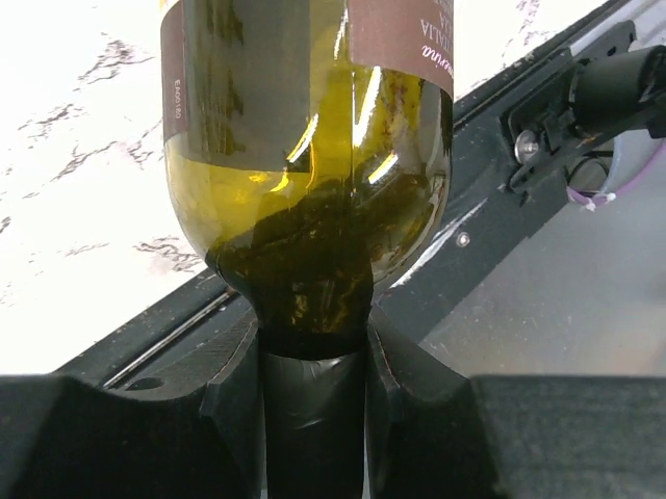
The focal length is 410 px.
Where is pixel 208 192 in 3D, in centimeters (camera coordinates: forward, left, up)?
(8.6, 2.7, 1.3)

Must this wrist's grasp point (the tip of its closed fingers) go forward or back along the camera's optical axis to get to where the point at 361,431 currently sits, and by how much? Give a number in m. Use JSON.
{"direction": "back", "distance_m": 0.039}

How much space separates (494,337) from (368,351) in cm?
30.7

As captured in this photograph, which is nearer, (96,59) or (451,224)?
(96,59)

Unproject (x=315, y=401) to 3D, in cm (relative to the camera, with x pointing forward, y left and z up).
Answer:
(10.1, 0.5, -3.7)

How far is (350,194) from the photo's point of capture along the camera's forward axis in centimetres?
8.4

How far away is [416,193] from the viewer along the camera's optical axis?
3.66 inches

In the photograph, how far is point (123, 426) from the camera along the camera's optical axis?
44 mm

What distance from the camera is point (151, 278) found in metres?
0.218

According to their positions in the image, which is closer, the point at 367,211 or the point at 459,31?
the point at 367,211

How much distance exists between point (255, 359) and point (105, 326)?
152 millimetres

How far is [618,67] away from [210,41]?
0.361 meters

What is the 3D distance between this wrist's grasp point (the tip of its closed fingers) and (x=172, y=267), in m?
0.112

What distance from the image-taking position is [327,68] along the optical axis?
0.250ft

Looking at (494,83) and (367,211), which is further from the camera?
(494,83)

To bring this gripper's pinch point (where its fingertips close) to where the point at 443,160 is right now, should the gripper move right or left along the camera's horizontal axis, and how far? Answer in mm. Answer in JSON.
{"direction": "right", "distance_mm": 33}

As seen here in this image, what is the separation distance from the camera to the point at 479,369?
0.365 metres

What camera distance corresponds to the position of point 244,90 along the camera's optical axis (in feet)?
0.255

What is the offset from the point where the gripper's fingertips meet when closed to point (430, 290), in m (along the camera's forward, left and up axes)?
(0.169, -0.080, -0.009)

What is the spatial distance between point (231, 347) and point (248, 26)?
0.068 metres

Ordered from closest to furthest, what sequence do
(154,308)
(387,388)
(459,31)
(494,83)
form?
(387,388)
(154,308)
(459,31)
(494,83)

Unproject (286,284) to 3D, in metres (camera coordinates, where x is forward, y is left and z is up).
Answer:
(0.092, 0.011, -0.007)

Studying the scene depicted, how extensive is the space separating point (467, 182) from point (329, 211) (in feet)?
0.873

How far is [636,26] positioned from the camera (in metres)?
0.403

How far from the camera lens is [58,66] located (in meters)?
0.183

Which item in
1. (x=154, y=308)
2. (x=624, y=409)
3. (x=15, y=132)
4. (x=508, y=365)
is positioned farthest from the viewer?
(x=508, y=365)

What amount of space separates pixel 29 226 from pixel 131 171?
52 mm
